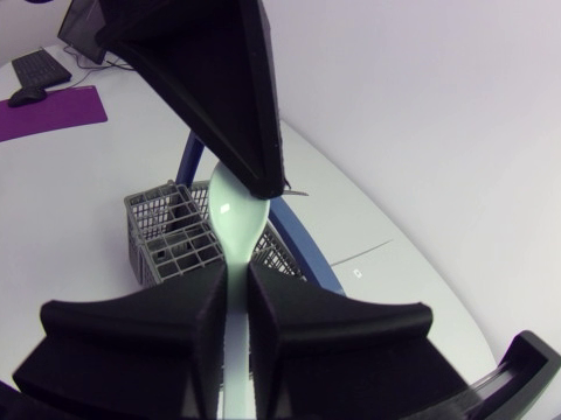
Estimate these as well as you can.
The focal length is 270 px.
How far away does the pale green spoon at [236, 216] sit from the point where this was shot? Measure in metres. 0.104
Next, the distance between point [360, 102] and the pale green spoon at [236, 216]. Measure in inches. 27.2
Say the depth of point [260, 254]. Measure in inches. 12.0
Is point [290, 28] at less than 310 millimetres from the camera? no
